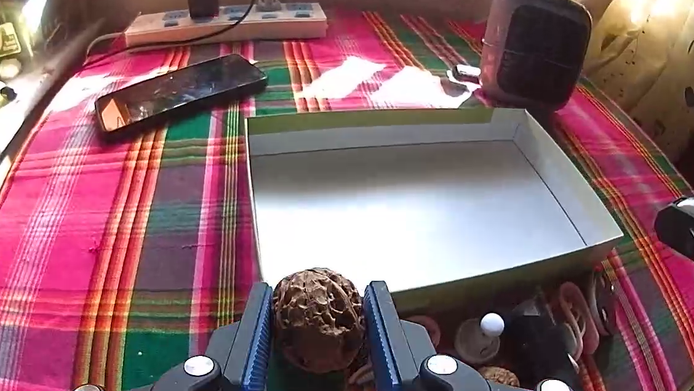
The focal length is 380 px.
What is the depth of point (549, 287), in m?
0.20
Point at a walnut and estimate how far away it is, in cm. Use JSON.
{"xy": [319, 323], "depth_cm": 9.8}
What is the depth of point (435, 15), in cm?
56.8
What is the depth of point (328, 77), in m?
0.36
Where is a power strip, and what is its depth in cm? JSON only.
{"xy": [298, 20], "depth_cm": 42.4}
